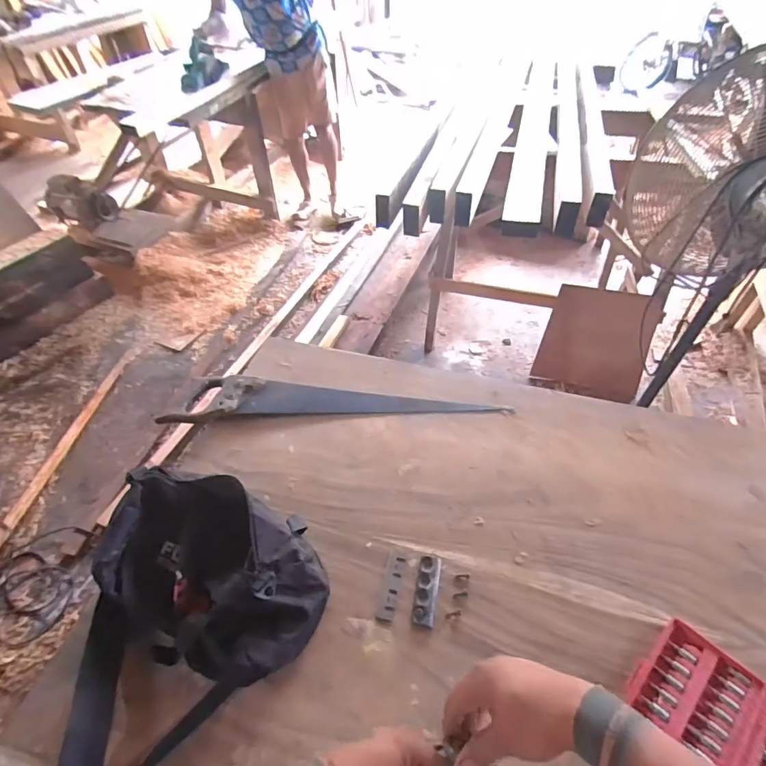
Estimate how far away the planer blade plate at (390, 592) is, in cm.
72.4
